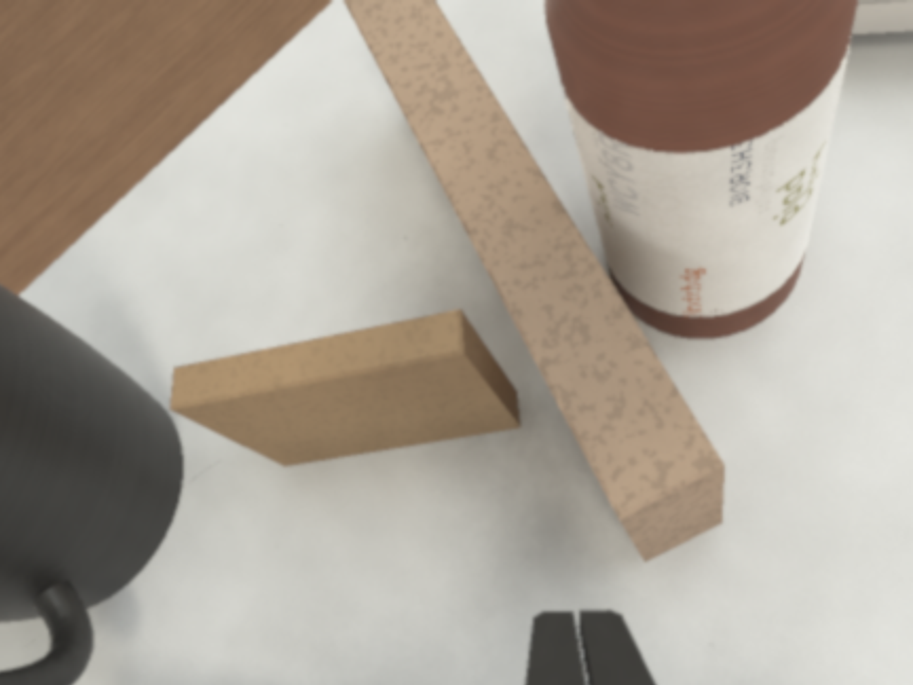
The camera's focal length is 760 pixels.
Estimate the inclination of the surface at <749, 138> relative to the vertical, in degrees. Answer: 1 deg
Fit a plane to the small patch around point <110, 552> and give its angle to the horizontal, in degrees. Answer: 82 deg
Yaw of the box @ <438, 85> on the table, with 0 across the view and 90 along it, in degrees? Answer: 67 deg
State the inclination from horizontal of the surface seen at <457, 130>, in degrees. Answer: 0 deg
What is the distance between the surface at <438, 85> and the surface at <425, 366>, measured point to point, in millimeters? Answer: 72mm
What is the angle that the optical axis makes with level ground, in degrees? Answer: 60 deg
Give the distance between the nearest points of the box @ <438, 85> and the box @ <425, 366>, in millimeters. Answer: 9mm
